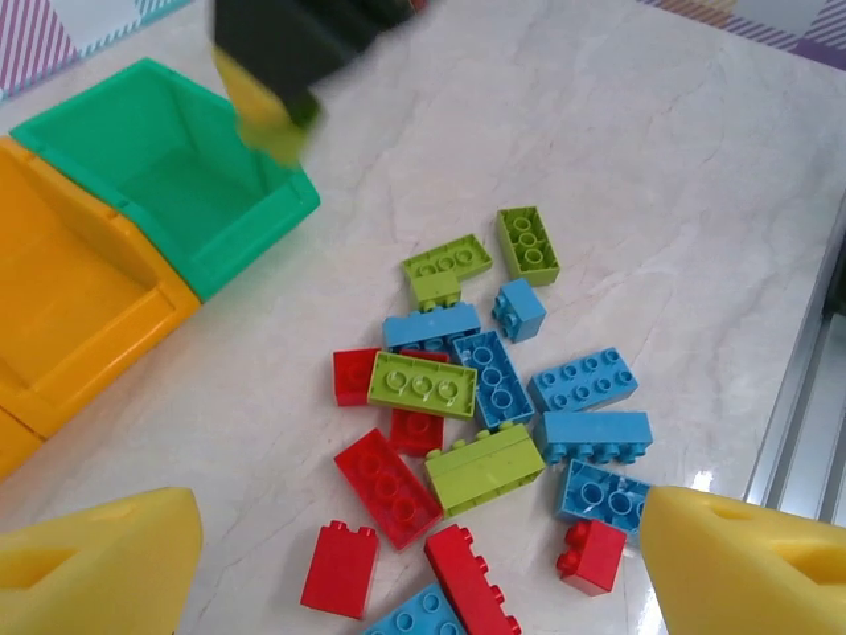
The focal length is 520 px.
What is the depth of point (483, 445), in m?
0.30
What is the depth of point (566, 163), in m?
0.47
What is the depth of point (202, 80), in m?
0.53
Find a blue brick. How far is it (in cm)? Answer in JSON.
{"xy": [595, 380], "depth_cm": 33.8}
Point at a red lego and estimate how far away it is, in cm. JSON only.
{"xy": [341, 568], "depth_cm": 26.5}
